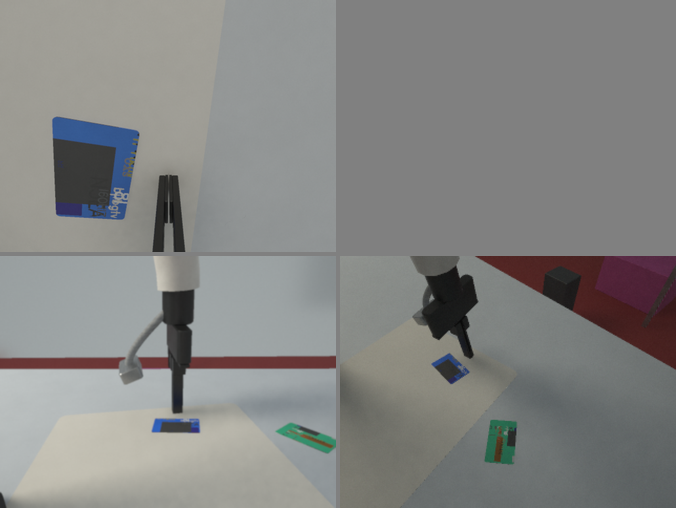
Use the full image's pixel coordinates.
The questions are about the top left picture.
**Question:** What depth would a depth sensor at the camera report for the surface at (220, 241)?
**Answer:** Somewhere near 14.7 centimetres.

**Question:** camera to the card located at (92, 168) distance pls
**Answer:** 9.8 centimetres from the camera.

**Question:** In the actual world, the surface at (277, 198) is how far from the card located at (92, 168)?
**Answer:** roughly 17.1 centimetres

